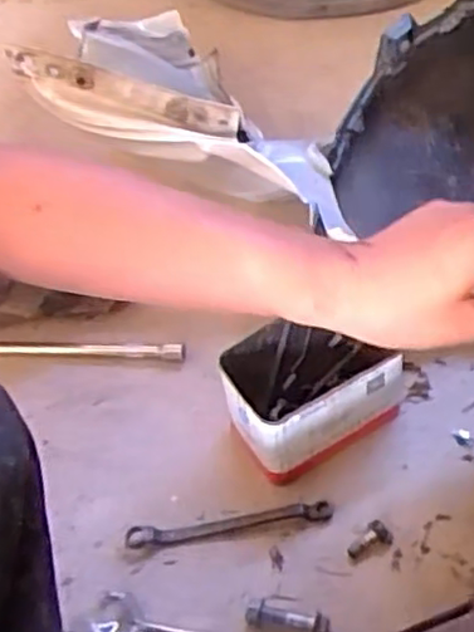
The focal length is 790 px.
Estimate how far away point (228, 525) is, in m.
0.749
